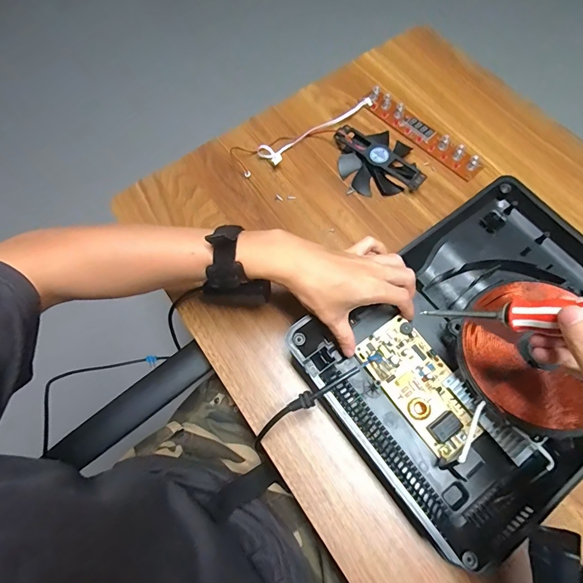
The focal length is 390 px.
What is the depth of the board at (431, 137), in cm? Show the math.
Opposite edges: (369, 92), (479, 172)
Real size ≈ 19.8 cm
Size in pixels = √((479 − 369)² + (172 − 92)²) = 136 px
Depth = focal length × real size / size in pixels = 390 × 19.8 / 136 = 56.8 cm
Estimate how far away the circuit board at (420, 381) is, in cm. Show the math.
Opposite edges: (375, 330), (465, 443)
Real size ≈ 15.1 cm
Size in pixels = √((465 − 375)² + (443 − 330)²) = 144 px
Depth = focal length × real size / size in pixels = 390 × 15.1 / 144 = 40.9 cm
